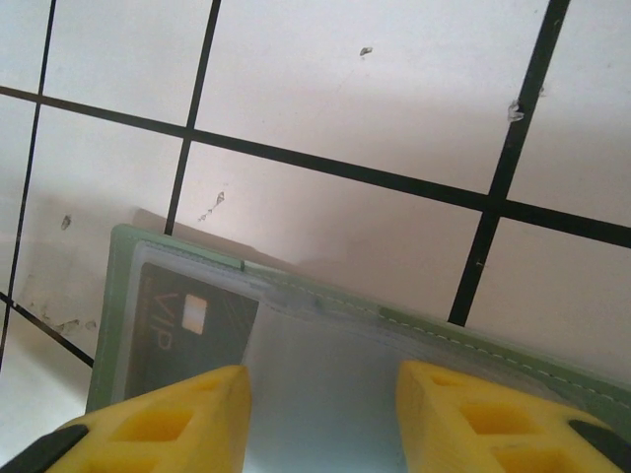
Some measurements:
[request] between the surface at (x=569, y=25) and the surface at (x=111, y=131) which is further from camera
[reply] surface at (x=111, y=131)
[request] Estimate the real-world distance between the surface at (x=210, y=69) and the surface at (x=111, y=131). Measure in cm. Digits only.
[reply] 5.4
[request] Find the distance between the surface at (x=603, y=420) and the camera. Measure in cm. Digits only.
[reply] 7.7
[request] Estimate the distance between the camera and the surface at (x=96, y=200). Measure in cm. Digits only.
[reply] 15.8
